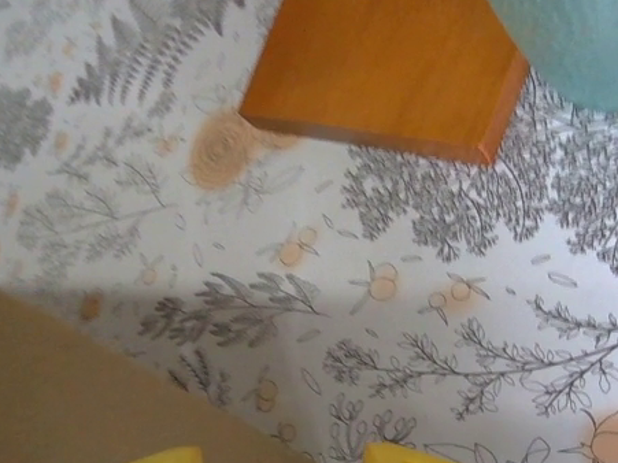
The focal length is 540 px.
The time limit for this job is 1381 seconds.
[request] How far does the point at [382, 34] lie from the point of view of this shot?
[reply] Approx. 22.5 centimeters.
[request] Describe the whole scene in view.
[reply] A pale surface printed with grey leafy sprigs and small orange fruits fills most of the view, with a plain brown area in the lower left corner. A flat orange-brown object with straight edges lies near the top, next to a rounded pale teal object that is cut off by the edge. Two yellow gripper tips show along the bottom.
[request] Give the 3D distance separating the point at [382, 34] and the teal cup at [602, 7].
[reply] Approx. 11.0 centimeters.
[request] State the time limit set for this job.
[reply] The time limit is 1381 seconds.
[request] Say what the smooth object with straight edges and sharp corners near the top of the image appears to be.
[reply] It appears to be an orange-brown block that looks like wood.
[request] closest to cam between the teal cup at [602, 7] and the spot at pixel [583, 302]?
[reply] The teal cup at [602, 7].
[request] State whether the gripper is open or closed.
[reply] The gripper is open, with a clear gap between its two tips.
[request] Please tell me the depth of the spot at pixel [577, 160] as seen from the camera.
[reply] Approx. 18.9 centimeters.
